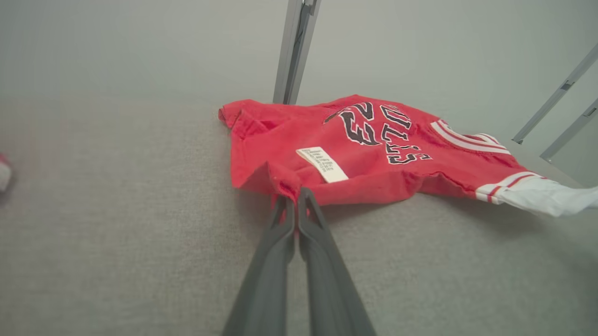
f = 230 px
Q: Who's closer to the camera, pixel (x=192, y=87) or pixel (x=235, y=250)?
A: Of the two, pixel (x=192, y=87) and pixel (x=235, y=250), the one nearest the camera is pixel (x=235, y=250).
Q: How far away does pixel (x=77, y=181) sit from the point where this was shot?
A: In this image, the depth of pixel (x=77, y=181) is roughly 15.7 centimetres.
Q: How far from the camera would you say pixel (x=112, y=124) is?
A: Pixel (x=112, y=124) appears at a camera distance of 21.3 centimetres.
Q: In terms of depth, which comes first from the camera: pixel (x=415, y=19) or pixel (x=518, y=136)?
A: Between pixel (x=415, y=19) and pixel (x=518, y=136), the one that comes first in depth is pixel (x=415, y=19).
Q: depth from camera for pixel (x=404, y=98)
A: From the viewpoint of this photo, pixel (x=404, y=98) is 73.5 centimetres away.
